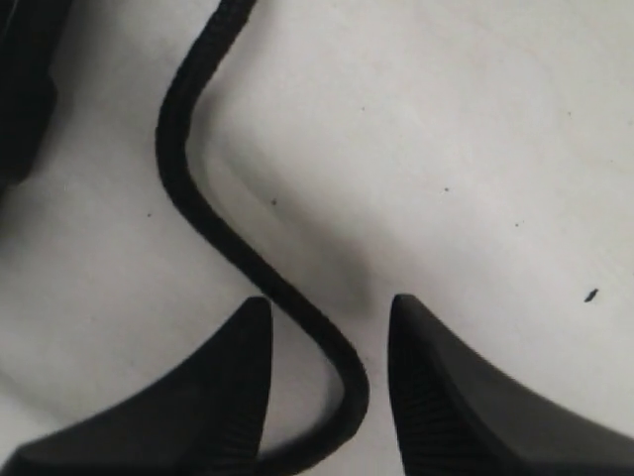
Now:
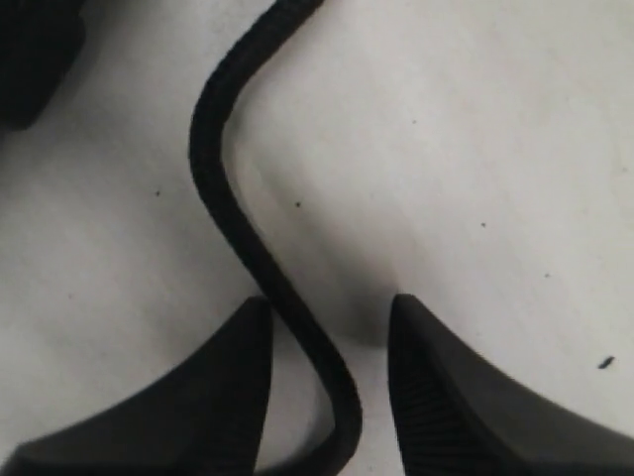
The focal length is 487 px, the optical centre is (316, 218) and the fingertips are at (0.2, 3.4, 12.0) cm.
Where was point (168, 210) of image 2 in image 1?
[161, 228]
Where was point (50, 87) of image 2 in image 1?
[34, 141]
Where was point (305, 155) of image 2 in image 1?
[271, 154]
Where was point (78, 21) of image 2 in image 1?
[50, 82]
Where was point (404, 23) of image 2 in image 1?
[336, 19]
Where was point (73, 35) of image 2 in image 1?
[47, 98]
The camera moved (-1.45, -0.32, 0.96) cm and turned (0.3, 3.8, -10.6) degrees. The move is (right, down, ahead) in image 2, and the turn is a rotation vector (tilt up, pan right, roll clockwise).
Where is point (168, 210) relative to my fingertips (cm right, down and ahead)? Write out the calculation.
Match in image 1: (161, 228)
Lens distortion: small
Without the rotation = (161, 228) rotated by (-0.3, -3.8, 10.6) degrees = (125, 198)
Disparity in x = 125 - 168 = -43 px
Pixels from centre = 125 - 316 = -191 px
Depth = (focal length · move right - pixels from centre · move ahead) / disparity = (487 · (-1.45) - (-191) · 0.96) / (-43) = (-706.15 - (-183.36)) / (-43) = -522.79 / (-43) = 12.2 cm
Right of the camera = (x - centre x) · depth / focal length = (168 - 316) · 12.2 / 487 = -3.7 cm
Down from the camera = (y - centre y) · depth / focal length = (210 - 218) · 12.2 / 487 = -0.2 cm
From the fingertips = (right, down, depth) - fingertips = (-3.7, -0.2, 12.2) - (0.2, 3.4, 12.0) = (-3.9, -3.6, 0.2) cm
Is that point where the fingertips would close? no
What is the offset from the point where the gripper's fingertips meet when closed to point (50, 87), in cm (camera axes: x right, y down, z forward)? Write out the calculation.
Match in image 1: (34, 141)
Lens distortion: small
Without the rotation = (34, 141) rotated by (-0.3, -3.8, 10.6) degrees = (10, 85)
Disparity in x = 10 - 50 = -40 px
Pixels from centre = 10 - 316 = -306 px
Depth = (focal length · move right - pixels from centre · move ahead) / disparity = (487 · (-1.45) - (-306) · 0.96) / (-40) = (-706.15 - (-293.76)) / (-40) = -412.39 / (-40) = 10.3 cm
Right of the camera = (x - centre x) · depth / focal length = (50 - 316) · 10.3 / 487 = -5.6 cm
Down from the camera = (y - centre y) · depth / focal length = (87 - 218) · 10.3 / 487 = -2.8 cm
From the fingertips = (right, down, depth) - fingertips = (-5.6, -2.8, 10.3) - (0.2, 3.4, 12.0) = (-5.8, -6.2, -1.7) cm
Is that point where the fingertips would close? no
